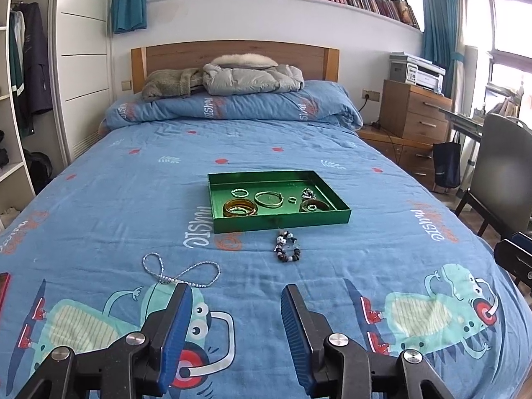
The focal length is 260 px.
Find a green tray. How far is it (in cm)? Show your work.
Location: (289, 184)
Edge pixels: (211, 203), (336, 194)
Span in the image = sqrt((336 - 211)**2 + (203 - 194)**2) = 125 px
Actual span ~ 30.9 cm
Distance from the camera = focal length * actual span / span in the image = 260 * 30.9 / 125 = 64.3 cm
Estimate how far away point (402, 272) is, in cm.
40.9
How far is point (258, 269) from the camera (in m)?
0.428
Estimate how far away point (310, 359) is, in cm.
7.1
